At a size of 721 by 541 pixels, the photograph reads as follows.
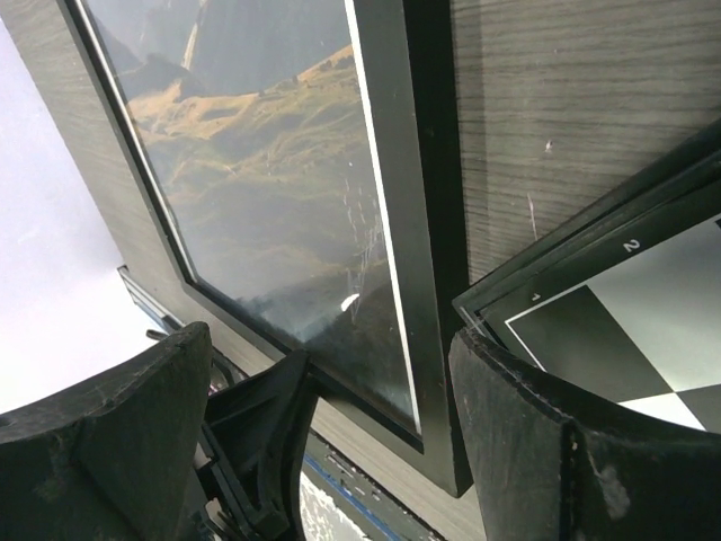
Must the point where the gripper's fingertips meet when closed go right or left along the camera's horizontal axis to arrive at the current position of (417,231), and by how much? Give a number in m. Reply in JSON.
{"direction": "right", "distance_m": 0.030}

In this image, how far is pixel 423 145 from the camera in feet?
0.52

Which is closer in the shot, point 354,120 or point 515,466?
point 515,466

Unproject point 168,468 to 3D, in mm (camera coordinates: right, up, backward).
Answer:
(-44, -45, -108)

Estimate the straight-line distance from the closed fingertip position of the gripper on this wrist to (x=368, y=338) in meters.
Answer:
0.12

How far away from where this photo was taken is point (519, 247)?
16.9cm

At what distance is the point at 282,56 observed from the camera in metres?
0.20

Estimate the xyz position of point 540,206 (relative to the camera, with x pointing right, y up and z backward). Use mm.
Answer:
(56, 20, -155)

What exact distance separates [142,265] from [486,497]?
2.163 feet

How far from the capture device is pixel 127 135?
38.8 cm

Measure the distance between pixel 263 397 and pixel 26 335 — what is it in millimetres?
692

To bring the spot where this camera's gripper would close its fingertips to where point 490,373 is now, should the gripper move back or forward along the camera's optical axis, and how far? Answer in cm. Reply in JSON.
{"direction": "back", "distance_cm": 3.8}

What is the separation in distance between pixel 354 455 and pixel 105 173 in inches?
17.49

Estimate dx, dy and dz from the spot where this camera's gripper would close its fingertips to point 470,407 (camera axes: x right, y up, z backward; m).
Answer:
(0.038, -0.016, 0.020)

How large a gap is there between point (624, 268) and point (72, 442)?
12.1 cm

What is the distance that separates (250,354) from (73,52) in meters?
0.33

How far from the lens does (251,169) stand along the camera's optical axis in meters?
0.27

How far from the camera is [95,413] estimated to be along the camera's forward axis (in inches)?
3.09

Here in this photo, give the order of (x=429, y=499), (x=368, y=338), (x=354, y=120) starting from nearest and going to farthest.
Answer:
(x=354, y=120) → (x=368, y=338) → (x=429, y=499)

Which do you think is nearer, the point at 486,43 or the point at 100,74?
the point at 486,43

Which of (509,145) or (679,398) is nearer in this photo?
(679,398)

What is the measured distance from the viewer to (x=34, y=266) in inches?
30.17

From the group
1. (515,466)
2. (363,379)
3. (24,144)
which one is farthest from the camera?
(24,144)

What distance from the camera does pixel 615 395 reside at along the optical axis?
142 mm

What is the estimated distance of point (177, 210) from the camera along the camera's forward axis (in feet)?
1.32

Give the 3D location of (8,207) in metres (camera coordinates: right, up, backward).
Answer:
(-0.539, 0.096, -0.718)

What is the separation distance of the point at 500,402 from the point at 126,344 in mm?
945
